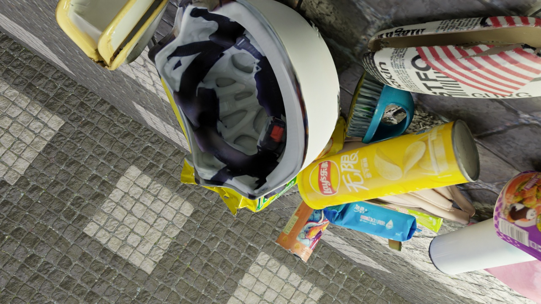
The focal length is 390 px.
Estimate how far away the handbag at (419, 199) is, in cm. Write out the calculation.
Opposite edges: (340, 151), (473, 215)
Actual size across the view ≈ 23.9 cm
Apparent size = √((473 − 340)² + (215 − 151)²) = 148 px
Depth = focal length × actual size / apparent size = 390 × 23.9 / 148 = 63.0 cm
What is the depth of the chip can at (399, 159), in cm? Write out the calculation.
Opposite edges: (300, 193), (476, 147)
Actual size across the view ≈ 22.6 cm
Apparent size = √((476 − 300)² + (193 − 147)²) = 182 px
Depth = focal length × actual size / apparent size = 390 × 22.6 / 182 = 48.4 cm
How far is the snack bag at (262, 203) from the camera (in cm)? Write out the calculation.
Opposite edges: (180, 181), (346, 135)
Actual size across the view ≈ 27.1 cm
Apparent size = √((346 − 180)² + (181 − 135)²) = 172 px
Depth = focal length × actual size / apparent size = 390 × 27.1 / 172 = 61.4 cm
